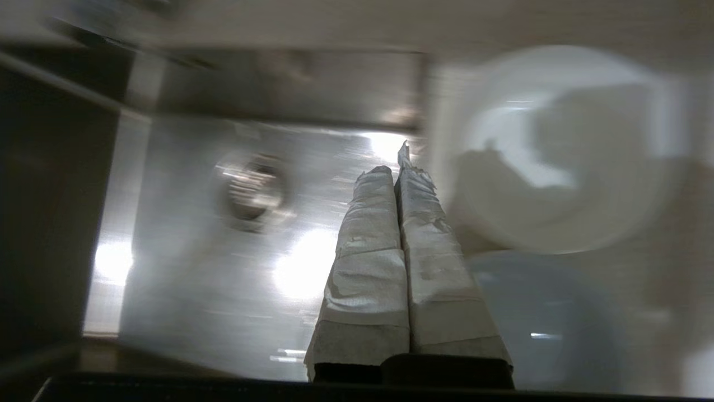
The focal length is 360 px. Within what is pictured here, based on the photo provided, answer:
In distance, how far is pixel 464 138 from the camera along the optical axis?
28.3 centimetres

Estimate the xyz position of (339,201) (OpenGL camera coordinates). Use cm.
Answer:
(-2.5, -0.1, -50.8)

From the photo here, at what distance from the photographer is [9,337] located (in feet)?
1.502

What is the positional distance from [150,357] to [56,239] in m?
0.217

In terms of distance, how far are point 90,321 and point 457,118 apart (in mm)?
623

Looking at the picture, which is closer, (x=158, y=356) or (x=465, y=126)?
(x=465, y=126)

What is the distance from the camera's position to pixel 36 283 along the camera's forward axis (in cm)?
48.3

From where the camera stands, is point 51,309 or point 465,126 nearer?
point 465,126

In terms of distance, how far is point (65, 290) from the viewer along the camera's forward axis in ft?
1.725

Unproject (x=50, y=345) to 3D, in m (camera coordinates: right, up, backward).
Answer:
(-0.435, -0.205, -0.507)

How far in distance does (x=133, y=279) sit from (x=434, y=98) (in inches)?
22.10

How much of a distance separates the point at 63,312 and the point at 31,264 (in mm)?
95

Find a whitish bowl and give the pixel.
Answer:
(564, 151)

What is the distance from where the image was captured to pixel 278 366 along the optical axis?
49.3 centimetres

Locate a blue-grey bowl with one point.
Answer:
(541, 323)

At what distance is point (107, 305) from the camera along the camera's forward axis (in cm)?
57.4

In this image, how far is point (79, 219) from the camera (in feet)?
1.757

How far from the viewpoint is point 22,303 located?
0.467 metres
